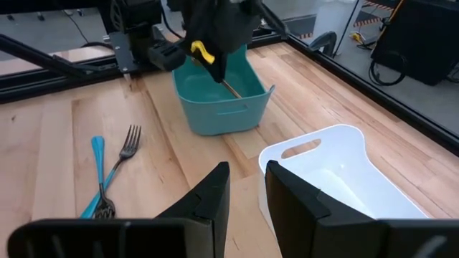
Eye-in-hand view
whats the distance to the white rectangular plastic bin seen at (x=335, y=167) from the gripper fingers
=> 254 mm
How much further along its pointing direction must the tool tip go to reach the level of the teal bin seen at (x=220, y=114)?
=> 223 mm
How should I move, left or right, to get my gripper in line with the fork seen at (x=128, y=151)?
=> left
For the next grasp on the teal bin seen at (x=220, y=114), shift left or shift right?
=> left
how far forward along the gripper's pointing direction is the fork seen at (x=128, y=151) relative to the finger tips
=> 218 mm
